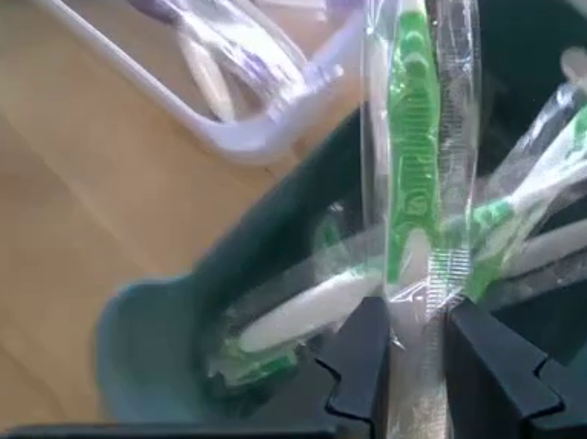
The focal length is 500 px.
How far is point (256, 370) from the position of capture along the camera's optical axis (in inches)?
7.54

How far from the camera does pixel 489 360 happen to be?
70 millimetres

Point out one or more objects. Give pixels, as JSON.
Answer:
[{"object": "clear wrapper", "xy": [405, 153]}]

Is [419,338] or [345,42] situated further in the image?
[345,42]

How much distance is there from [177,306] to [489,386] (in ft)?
0.414

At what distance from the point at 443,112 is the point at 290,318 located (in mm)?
101

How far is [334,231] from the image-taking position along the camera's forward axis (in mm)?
206

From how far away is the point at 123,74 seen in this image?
0.829 feet

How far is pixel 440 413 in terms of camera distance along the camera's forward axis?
93 mm

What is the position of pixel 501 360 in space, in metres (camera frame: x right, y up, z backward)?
(0.031, -0.021, -0.070)

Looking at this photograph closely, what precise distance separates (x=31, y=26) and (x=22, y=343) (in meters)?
0.151

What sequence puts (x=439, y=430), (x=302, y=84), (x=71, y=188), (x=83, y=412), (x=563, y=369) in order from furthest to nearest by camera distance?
(x=71, y=188), (x=83, y=412), (x=302, y=84), (x=439, y=430), (x=563, y=369)

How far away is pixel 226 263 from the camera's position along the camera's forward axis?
7.28 inches

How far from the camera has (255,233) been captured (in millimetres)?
188

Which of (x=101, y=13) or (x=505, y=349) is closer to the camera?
(x=505, y=349)

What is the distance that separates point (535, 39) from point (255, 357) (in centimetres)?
16.2

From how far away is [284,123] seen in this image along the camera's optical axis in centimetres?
17.9

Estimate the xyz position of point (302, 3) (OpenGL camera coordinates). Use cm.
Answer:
(0.5, 9.6, -22.3)
